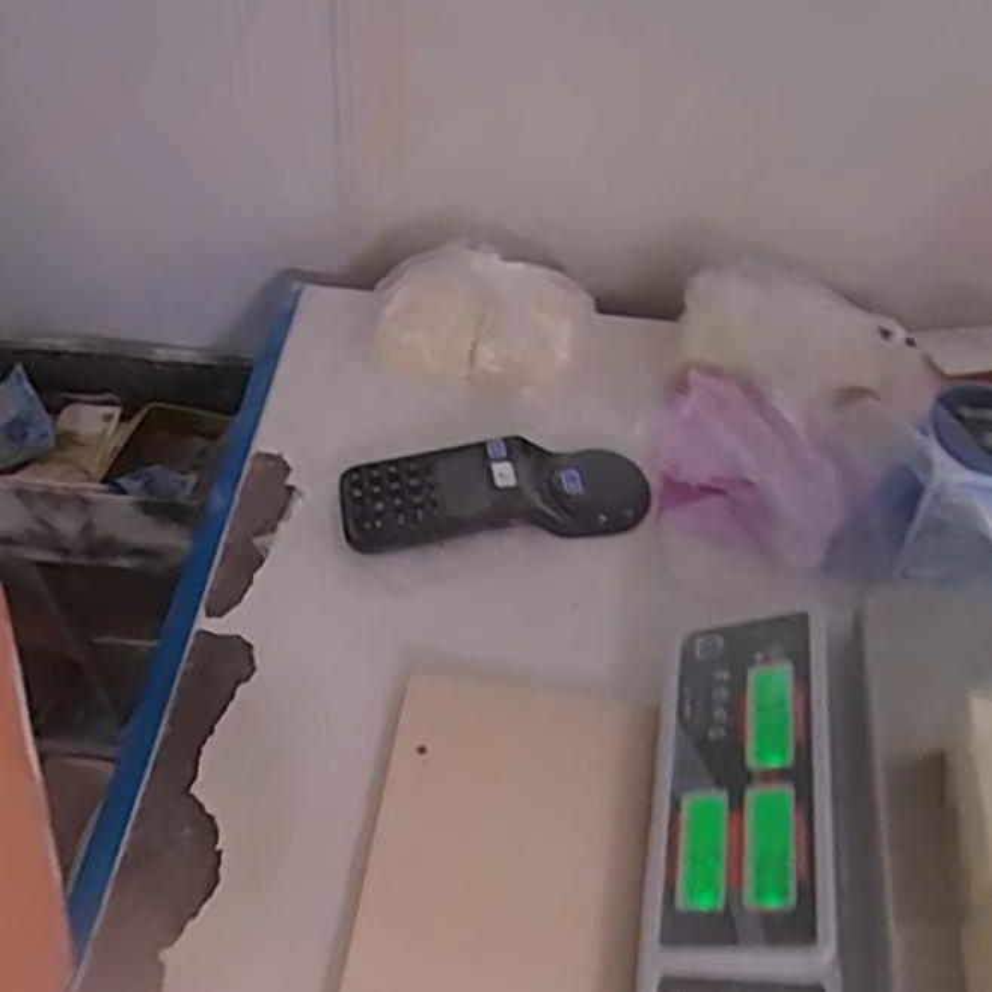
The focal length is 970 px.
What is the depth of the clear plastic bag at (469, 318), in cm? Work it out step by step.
Opposite edges: (374, 317), (593, 315)
Physical span: about 17.1 cm
Apparent span = sqrt((593 - 374)^2 + (317 - 315)^2) = 219 px
Depth = focal length * physical span / apparent span = 970 * 17.1 / 219 = 75.7 cm
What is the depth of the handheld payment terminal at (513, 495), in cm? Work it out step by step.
Opposite edges: (339, 505), (648, 481)
Physical span: about 21.7 cm
Apparent span = sqrt((648 - 339)^2 + (505 - 481)^2) = 310 px
Depth = focal length * physical span / apparent span = 970 * 21.7 / 310 = 67.9 cm
